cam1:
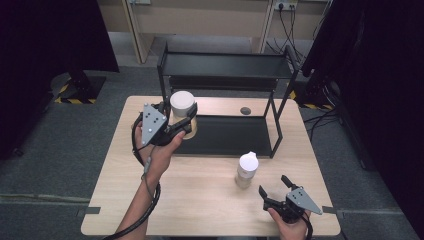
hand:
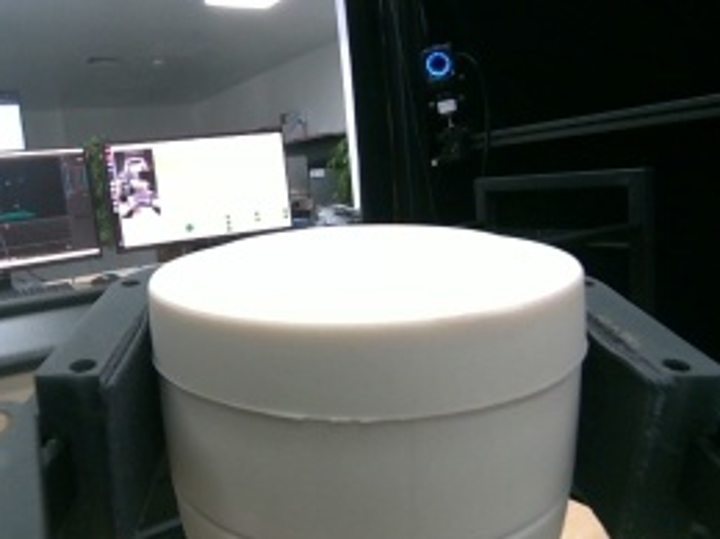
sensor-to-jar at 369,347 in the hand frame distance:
0.06 metres.
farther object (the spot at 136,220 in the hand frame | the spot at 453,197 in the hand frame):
The spot at 136,220 in the hand frame.
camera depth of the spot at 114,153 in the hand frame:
1.70 metres.
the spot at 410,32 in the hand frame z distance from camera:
1.34 metres.
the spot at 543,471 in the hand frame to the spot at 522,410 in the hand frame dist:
0.01 metres.
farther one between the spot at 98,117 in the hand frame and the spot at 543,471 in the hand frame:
The spot at 98,117 in the hand frame.
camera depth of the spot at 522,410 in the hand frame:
0.07 metres.
